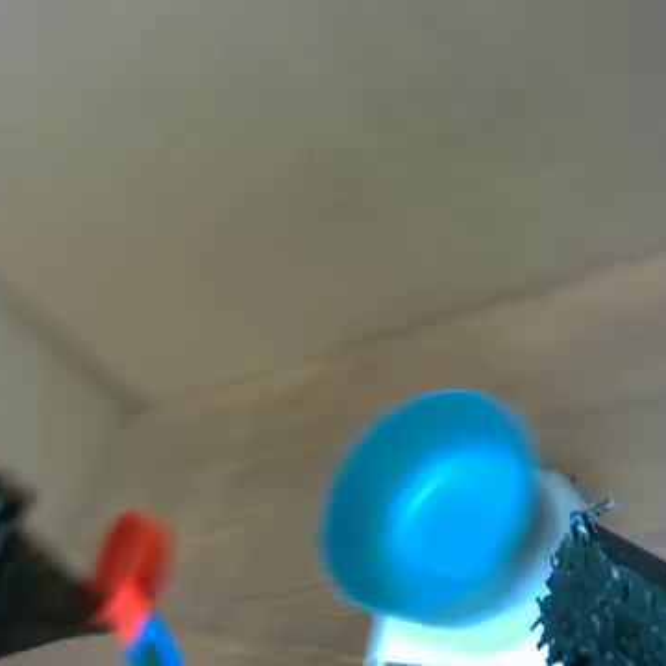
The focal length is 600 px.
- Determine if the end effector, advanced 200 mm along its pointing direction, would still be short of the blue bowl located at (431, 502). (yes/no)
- yes
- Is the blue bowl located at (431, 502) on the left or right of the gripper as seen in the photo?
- right
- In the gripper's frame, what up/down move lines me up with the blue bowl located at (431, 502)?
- 251 mm down
